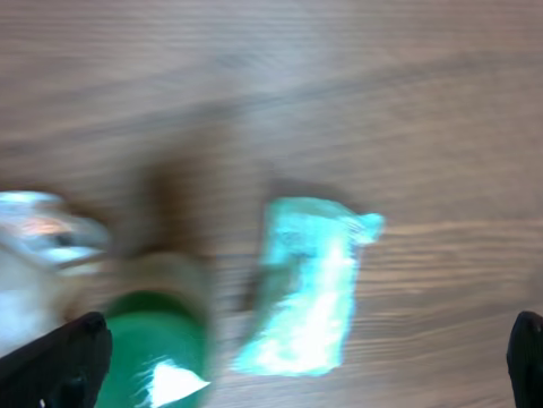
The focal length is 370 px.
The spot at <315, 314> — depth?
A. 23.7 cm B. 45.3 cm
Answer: A
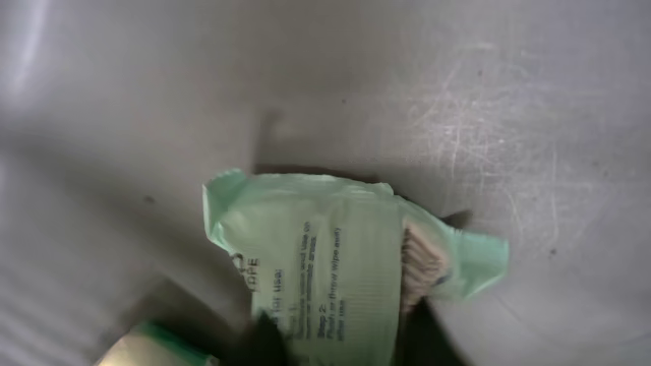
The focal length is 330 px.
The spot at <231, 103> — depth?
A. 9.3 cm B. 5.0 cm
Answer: A
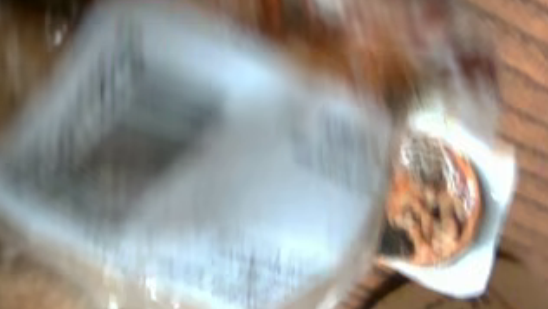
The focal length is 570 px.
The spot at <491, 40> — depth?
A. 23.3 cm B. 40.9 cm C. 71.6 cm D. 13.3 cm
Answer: D
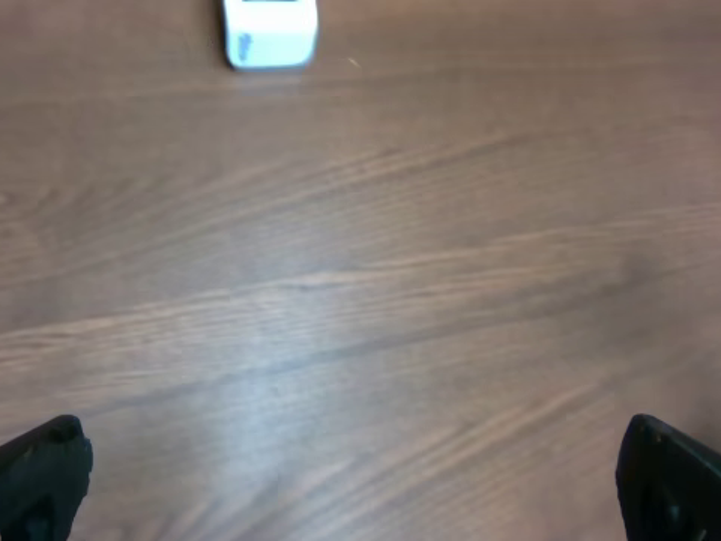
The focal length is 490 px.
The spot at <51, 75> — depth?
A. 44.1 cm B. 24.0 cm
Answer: A
